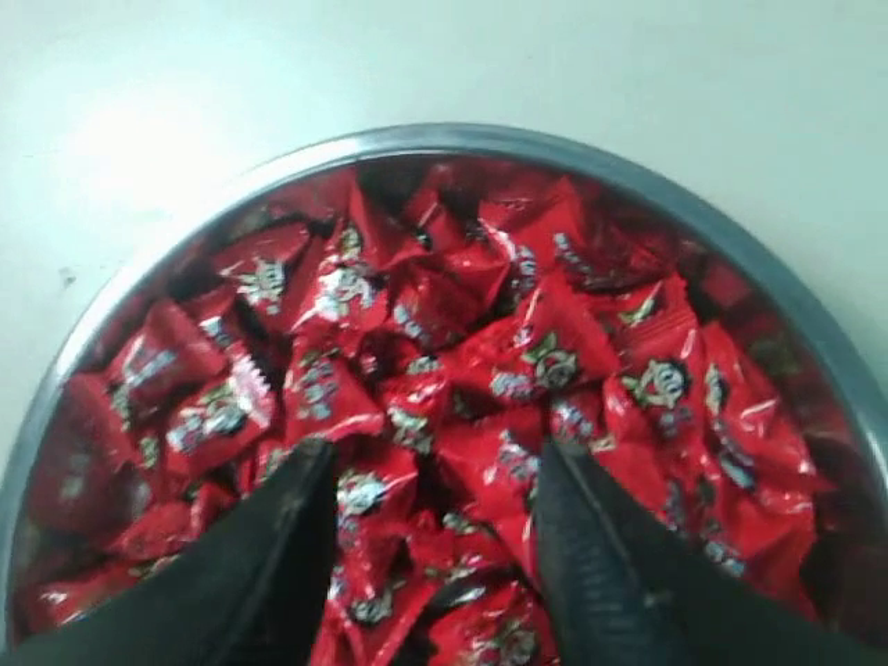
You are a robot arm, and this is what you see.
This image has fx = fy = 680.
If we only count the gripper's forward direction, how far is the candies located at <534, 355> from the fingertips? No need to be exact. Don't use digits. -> five centimetres
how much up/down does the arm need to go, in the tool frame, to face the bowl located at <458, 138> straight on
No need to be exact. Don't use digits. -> up by five centimetres
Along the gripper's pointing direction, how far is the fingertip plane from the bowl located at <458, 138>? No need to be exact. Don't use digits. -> eight centimetres
